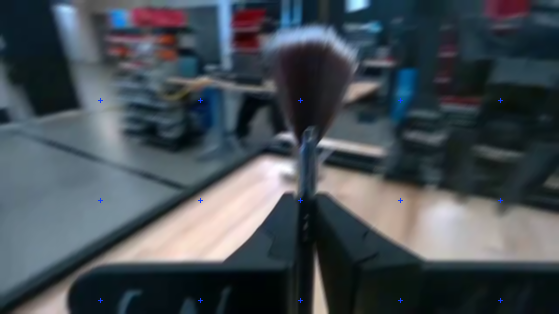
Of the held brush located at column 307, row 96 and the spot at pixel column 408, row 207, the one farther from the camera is the spot at pixel column 408, row 207.
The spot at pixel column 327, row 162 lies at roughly 0.7 m from the camera.
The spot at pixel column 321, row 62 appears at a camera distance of 0.1 m.
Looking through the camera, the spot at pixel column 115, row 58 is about 3.1 m away.
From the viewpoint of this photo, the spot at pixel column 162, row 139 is 3.0 m away.
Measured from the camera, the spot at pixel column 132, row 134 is 3.3 m away.
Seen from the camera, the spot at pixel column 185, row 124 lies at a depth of 3.1 m.
